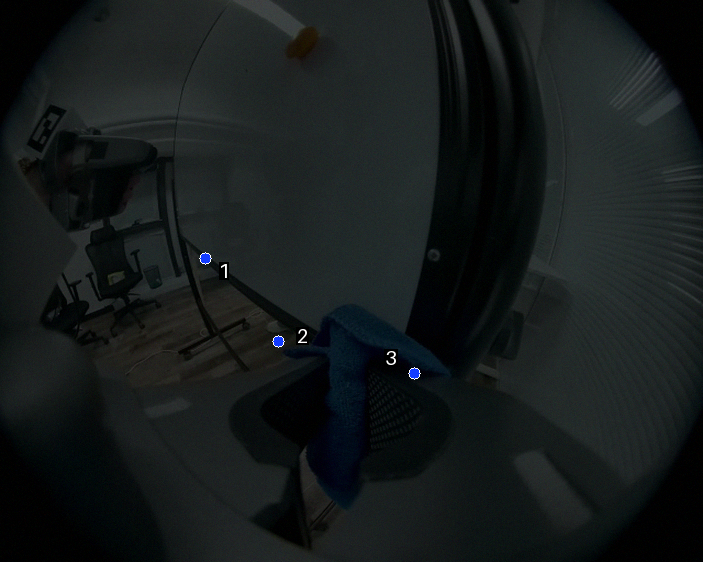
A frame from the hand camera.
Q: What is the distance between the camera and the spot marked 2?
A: Around 43.7 in
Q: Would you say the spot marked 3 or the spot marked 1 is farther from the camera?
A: The spot marked 1
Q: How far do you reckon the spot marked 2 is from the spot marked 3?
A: Around 49.5 in
